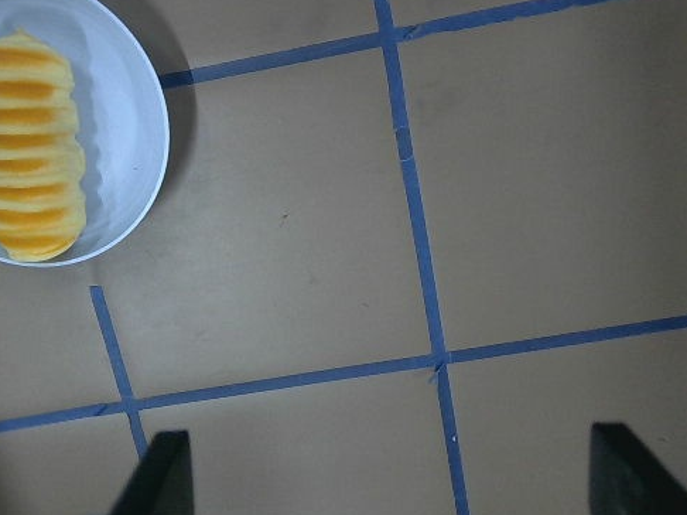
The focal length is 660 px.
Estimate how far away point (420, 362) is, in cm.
49.9
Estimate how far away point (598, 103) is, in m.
0.446
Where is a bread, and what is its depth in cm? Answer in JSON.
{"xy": [28, 149], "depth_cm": 42.6}
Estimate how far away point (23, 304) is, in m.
0.503
